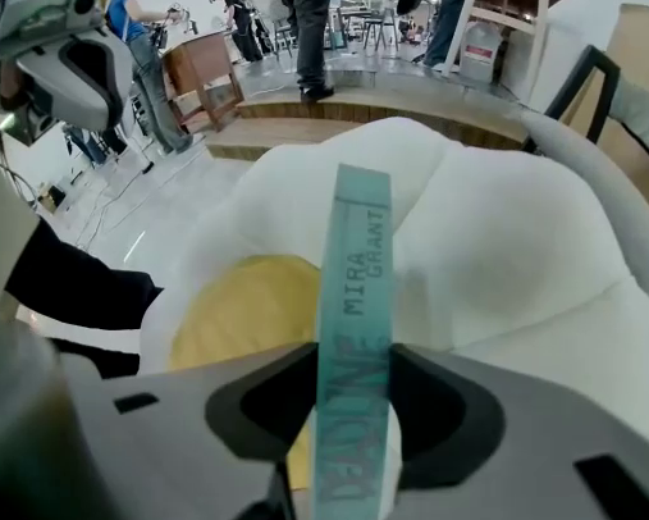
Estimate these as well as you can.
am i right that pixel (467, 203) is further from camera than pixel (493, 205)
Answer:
yes
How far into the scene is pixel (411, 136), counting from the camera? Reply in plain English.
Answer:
In this image, the depth of pixel (411, 136) is roughly 228mm.
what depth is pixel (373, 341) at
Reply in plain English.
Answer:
From the viewpoint of this photo, pixel (373, 341) is 102mm away.
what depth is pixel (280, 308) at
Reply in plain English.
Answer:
The distance between the lens and pixel (280, 308) is 329mm.
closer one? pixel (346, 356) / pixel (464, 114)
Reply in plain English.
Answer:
Between pixel (346, 356) and pixel (464, 114), the one closer to the camera is pixel (346, 356).
